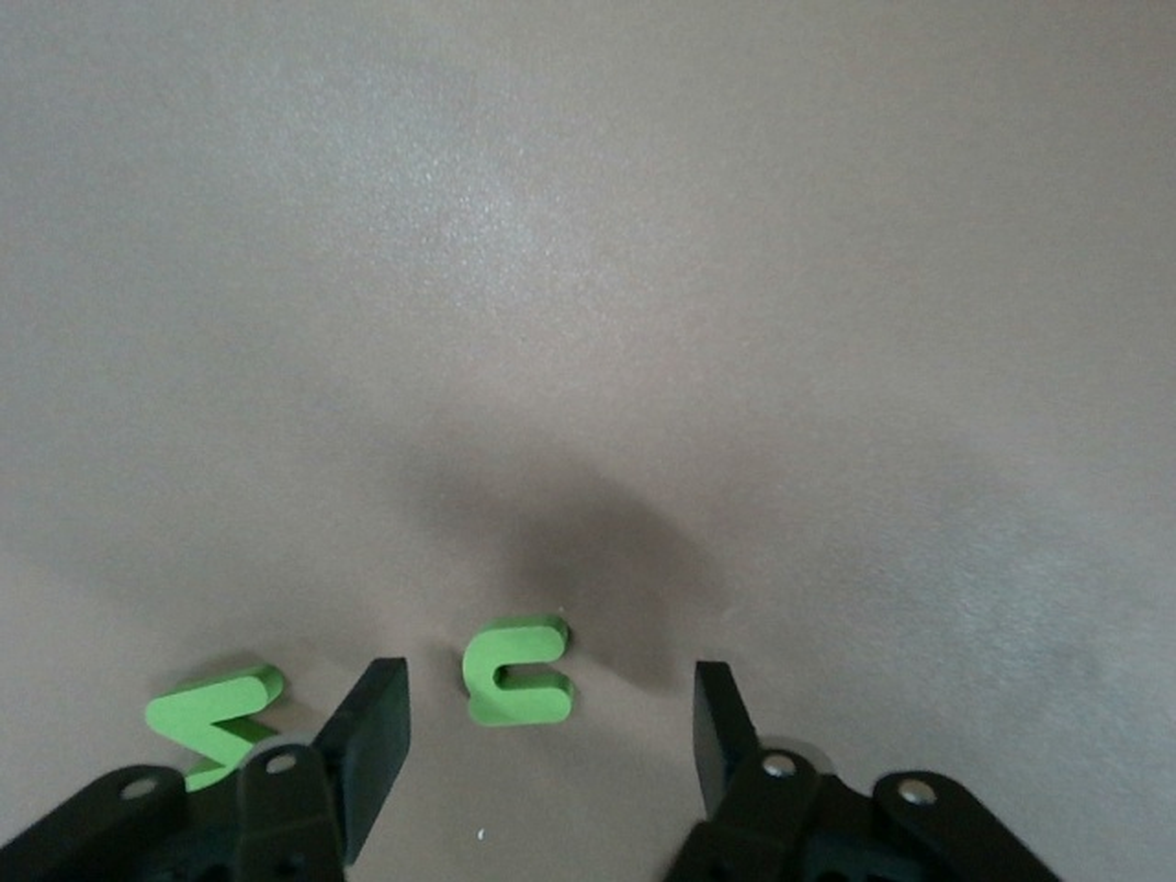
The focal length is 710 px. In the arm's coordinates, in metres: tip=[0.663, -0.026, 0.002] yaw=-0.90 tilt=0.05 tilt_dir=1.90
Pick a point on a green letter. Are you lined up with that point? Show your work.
Green letter: pixel (484, 673)
Where the gripper would land: (549, 718)
Gap right in the picture ≈ -0.016 m
Gap up in the picture ≈ 0.011 m
Picture right, in the arm's axes = (cos(yaw), sin(yaw)) = (cos(-0.90), sin(-0.90)) = (0.622, -0.783)
Picture up, in the arm's axes = (-sin(yaw), cos(yaw)) = (0.783, 0.622)
Move = gap right × picture right + gap up × picture up = -0.016 × (0.622, -0.783) + 0.011 × (0.783, 0.622) = (-0.001, 0.019) m
Target = tip + move = (0.663, -0.026) + (-0.001, 0.019) = (0.662, -0.007) m
Distance to move = √((-0.001)² + 0.019²) = 0.019 m
Lined up (within 0.02 m)? 0.019 < 0.02, so yes
